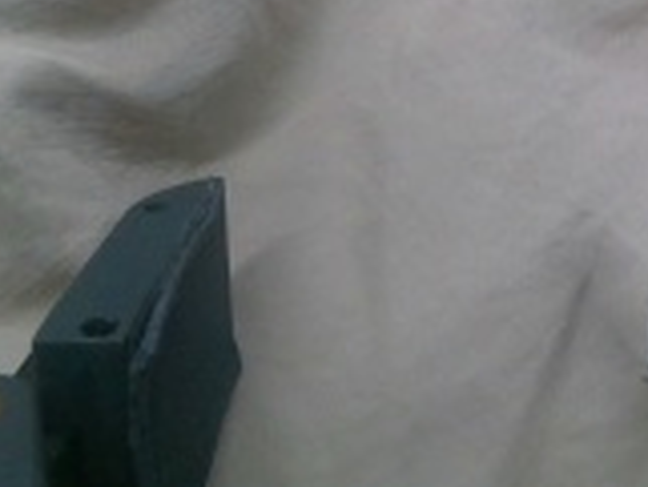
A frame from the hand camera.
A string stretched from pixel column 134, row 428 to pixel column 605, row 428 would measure 5.2 centimeters.
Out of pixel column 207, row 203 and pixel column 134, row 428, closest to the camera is pixel column 134, row 428.
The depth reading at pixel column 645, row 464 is 9.3 centimeters.
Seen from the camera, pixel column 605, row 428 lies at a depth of 9.4 centimeters.
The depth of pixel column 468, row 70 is 12.0 centimeters.
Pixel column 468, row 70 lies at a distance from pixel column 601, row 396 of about 4.9 centimeters.
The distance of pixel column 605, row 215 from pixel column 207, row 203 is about 5.0 centimeters.
